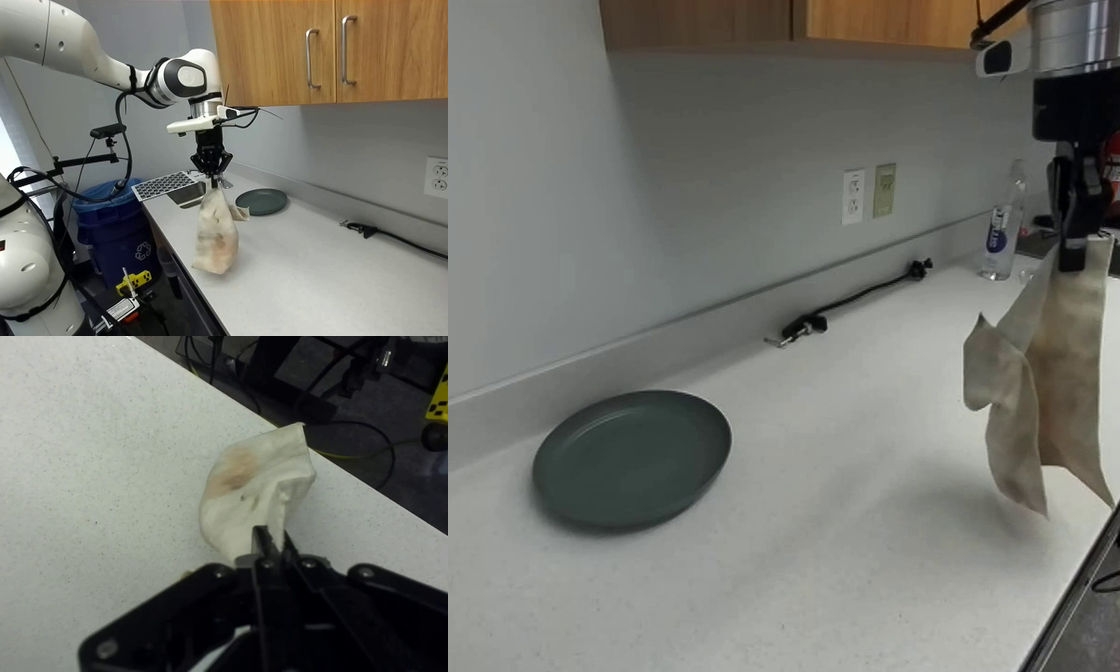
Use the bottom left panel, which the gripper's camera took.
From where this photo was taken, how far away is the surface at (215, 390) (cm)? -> 46.0 cm
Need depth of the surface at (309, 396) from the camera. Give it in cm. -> 128.8 cm
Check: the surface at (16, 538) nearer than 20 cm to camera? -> no
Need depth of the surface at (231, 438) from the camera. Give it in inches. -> 18.4 in
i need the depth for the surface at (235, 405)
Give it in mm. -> 463 mm
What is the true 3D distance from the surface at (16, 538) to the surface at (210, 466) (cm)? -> 30.2 cm
